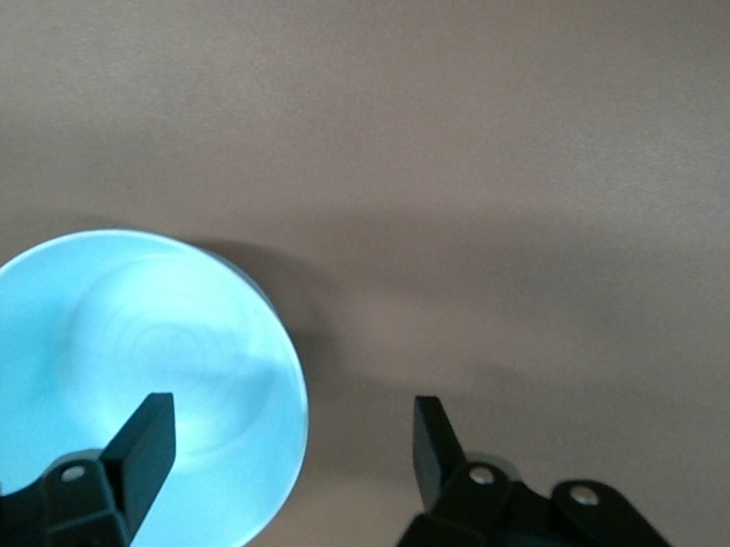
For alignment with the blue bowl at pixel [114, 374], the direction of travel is left.
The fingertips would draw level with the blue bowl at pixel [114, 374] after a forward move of four centimetres.
